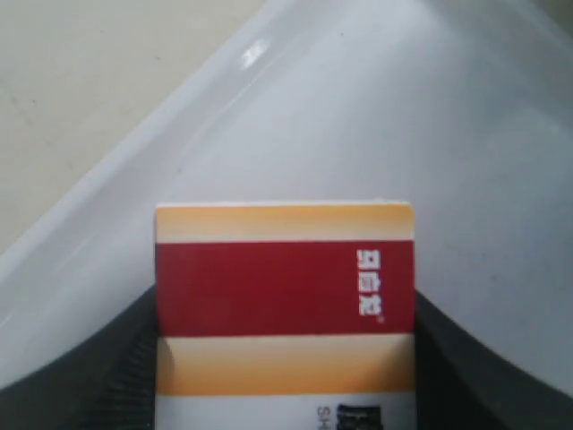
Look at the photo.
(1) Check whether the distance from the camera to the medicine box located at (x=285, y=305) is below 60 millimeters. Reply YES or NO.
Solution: NO
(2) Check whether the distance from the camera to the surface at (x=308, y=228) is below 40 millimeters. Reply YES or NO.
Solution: NO
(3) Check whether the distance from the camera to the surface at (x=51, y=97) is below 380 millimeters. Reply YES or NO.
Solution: YES
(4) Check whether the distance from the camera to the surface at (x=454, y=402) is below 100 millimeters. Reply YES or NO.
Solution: YES
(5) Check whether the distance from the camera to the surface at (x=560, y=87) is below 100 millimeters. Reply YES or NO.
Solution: NO
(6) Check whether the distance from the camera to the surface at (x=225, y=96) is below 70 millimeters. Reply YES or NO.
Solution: NO
